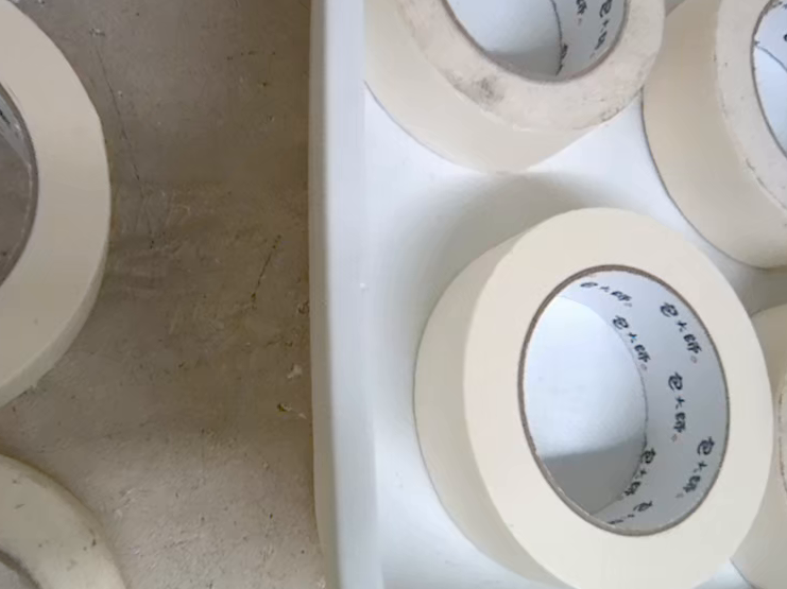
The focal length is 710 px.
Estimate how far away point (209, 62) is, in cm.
24.6
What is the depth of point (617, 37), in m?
0.251
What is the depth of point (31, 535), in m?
0.175
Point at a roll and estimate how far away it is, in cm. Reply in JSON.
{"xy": [627, 531], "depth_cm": 22.0}
